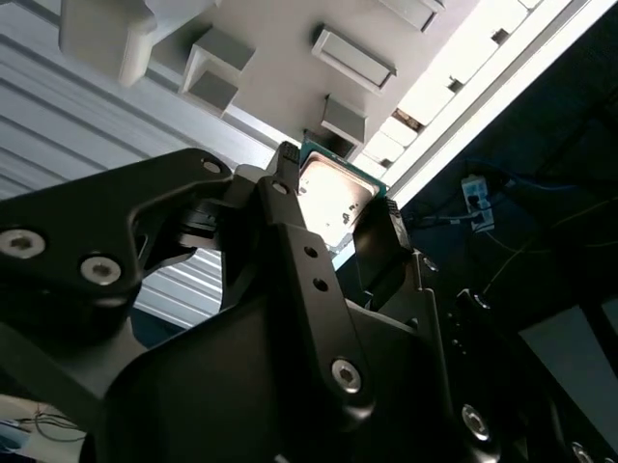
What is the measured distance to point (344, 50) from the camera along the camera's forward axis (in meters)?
0.253

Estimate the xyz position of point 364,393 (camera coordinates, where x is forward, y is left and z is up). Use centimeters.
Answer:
(6.4, -1.0, -2.8)

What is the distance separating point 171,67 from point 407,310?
0.873 feet

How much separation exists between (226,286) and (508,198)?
1361 mm

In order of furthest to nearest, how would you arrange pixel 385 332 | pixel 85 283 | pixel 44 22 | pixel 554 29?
1. pixel 44 22
2. pixel 554 29
3. pixel 385 332
4. pixel 85 283

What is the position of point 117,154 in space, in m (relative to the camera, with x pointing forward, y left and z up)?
(0.355, 0.178, 0.070)

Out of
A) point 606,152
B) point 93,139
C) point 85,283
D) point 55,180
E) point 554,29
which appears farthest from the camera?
point 606,152

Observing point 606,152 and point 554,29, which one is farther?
point 606,152

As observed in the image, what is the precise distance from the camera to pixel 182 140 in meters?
0.335

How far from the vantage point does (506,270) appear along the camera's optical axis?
1497 millimetres

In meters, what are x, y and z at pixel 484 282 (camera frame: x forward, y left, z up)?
(1.580, -0.733, -0.219)

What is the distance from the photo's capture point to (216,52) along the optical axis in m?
0.241

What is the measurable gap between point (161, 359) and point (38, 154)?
39.8 cm

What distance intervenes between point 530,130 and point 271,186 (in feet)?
4.125

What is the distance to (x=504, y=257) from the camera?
146.9cm

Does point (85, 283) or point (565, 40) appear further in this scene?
point (565, 40)

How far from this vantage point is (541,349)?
159.5 centimetres

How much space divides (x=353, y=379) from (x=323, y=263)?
29 mm

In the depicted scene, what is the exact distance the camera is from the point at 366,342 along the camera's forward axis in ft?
0.273

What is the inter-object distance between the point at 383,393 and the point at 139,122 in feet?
1.072

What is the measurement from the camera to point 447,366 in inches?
3.14

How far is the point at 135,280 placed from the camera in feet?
0.222

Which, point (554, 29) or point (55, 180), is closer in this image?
point (554, 29)
